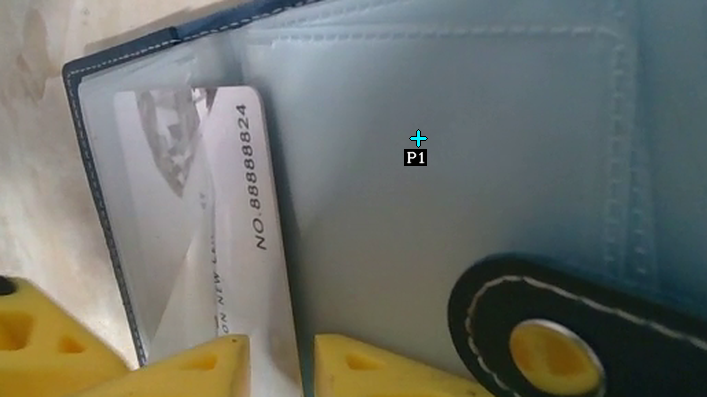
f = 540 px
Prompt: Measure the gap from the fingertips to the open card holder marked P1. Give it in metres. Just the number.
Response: 0.046

